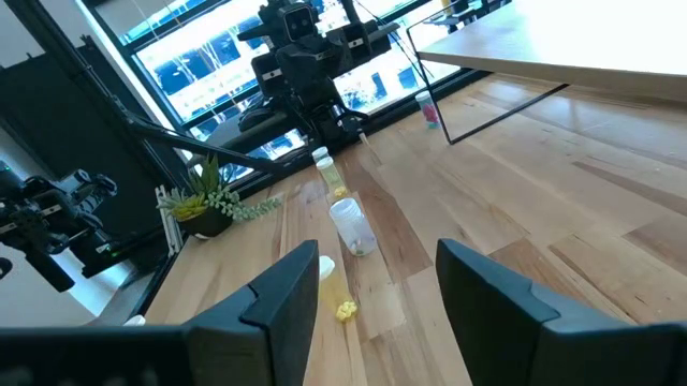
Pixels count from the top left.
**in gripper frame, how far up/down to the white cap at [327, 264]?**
Down: 106 mm

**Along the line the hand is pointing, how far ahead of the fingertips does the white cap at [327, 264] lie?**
163 mm

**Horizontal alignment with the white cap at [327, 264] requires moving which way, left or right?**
Left

